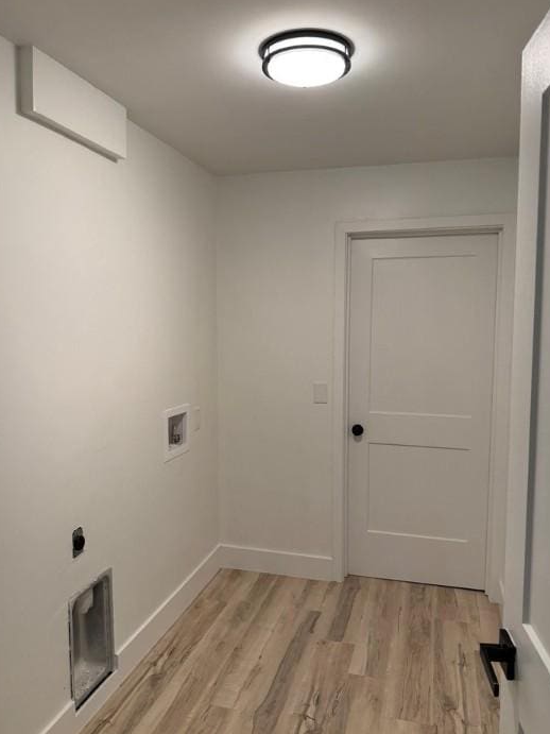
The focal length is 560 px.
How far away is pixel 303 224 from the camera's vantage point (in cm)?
331

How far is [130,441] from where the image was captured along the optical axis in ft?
8.25

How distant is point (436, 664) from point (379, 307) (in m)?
1.88

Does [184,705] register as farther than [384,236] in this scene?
No

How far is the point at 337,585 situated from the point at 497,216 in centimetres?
230

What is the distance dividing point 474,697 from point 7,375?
7.32 ft

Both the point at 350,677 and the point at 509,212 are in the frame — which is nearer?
the point at 350,677

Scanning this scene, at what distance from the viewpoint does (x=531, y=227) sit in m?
1.07

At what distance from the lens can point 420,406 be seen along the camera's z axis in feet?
10.9

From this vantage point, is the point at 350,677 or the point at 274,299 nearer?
the point at 350,677

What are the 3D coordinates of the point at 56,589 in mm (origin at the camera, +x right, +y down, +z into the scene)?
(-789, 803, 2040)

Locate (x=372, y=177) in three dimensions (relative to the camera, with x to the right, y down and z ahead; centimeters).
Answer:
(55, -107, 320)

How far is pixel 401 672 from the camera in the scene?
2.53 m

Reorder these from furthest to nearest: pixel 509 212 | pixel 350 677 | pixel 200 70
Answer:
pixel 509 212 → pixel 350 677 → pixel 200 70

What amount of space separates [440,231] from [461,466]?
1.36 m

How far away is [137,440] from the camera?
2578 millimetres

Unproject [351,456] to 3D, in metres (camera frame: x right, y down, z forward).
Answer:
(0.47, 0.55, 3.46)

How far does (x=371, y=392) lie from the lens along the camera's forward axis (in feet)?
11.2

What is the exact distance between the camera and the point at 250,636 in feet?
9.27

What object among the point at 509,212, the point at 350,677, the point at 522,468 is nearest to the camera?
the point at 522,468

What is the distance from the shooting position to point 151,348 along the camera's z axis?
8.85 ft

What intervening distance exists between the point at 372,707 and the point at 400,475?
1.37 meters

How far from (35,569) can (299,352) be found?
75.1 inches
